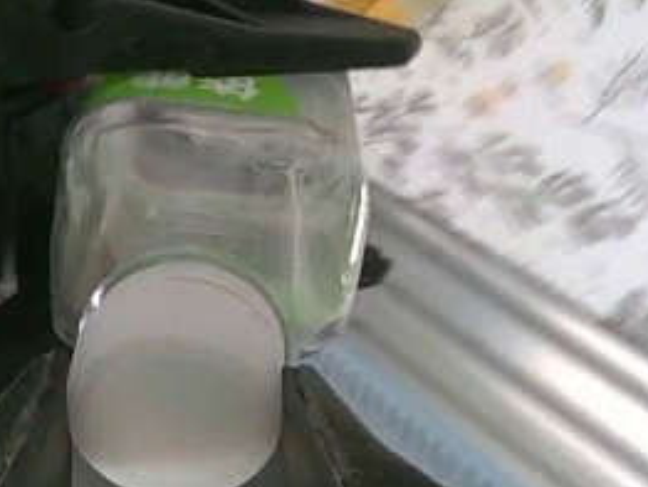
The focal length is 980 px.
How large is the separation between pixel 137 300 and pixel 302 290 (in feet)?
0.15

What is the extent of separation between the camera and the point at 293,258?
176 mm

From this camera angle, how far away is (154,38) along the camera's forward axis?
184 mm

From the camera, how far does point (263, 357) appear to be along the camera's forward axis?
0.466 feet

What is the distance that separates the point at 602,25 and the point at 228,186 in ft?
0.94

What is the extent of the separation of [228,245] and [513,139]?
30.7cm

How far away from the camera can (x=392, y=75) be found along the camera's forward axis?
503 millimetres

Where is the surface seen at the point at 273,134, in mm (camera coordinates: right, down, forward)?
(-9, -19, 175)

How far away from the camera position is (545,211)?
449 mm

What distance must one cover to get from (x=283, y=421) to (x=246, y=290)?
2.0 cm

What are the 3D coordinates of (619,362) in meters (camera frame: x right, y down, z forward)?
(0.123, 0.050, 0.432)

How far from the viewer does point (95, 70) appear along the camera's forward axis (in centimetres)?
18.5

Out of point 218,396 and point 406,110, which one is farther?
point 406,110

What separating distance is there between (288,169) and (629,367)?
0.29 metres

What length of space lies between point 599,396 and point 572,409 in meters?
0.02

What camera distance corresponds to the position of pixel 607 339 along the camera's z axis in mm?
435

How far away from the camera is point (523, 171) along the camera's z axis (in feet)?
1.49

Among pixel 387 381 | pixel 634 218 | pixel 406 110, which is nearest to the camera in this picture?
pixel 634 218

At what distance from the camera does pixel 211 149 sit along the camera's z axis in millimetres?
173

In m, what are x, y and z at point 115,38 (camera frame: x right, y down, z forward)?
(-0.040, -0.039, 0.182)

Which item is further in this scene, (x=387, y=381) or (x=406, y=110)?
(x=387, y=381)

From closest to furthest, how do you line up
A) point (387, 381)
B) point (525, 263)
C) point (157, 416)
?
1. point (157, 416)
2. point (525, 263)
3. point (387, 381)

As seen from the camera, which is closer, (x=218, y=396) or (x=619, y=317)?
(x=218, y=396)
